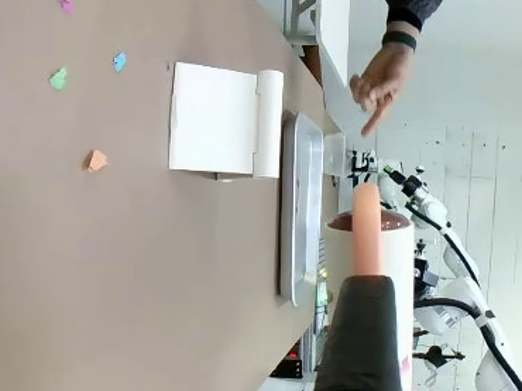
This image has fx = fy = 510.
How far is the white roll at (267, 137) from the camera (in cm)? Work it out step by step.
Actual span: about 10.6 cm
Opposite edges: (266, 177), (270, 71)
Span in pixels = sqrt((270 - 266)^2 + (177 - 71)^2) = 106 px
Distance = focal length * actual span / span in pixels = 510 * 10.6 / 106 = 51.0 cm
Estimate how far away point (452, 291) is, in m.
1.309
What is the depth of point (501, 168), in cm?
373.6
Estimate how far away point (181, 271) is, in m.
0.497
